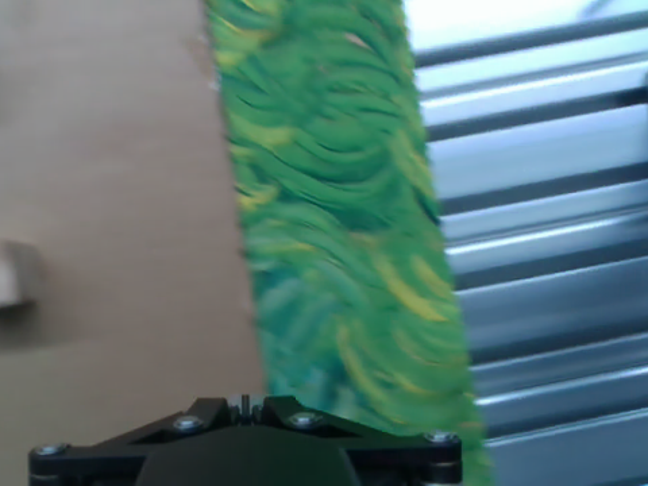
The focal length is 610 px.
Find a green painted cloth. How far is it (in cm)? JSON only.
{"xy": [362, 332], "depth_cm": 31.5}
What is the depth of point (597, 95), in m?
0.324
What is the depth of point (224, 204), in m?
0.312
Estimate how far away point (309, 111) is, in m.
0.319
